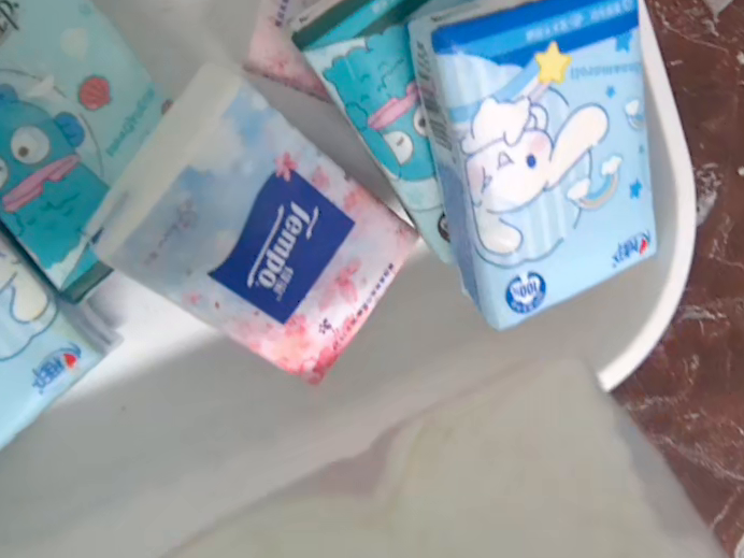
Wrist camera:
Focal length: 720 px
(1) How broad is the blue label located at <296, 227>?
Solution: 2.5 centimeters
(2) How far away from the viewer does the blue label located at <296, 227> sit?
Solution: 18.8 centimeters
